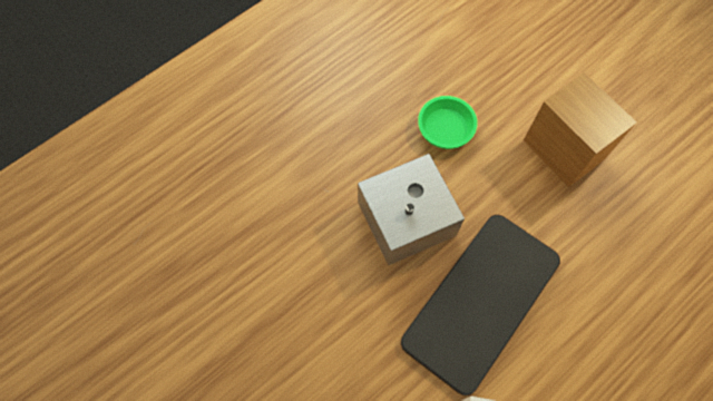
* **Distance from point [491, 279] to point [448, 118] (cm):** 17.3
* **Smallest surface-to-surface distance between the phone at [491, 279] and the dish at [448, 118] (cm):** 7.6
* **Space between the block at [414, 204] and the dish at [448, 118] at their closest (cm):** 2.8
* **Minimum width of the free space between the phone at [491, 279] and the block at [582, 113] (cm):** 6.8
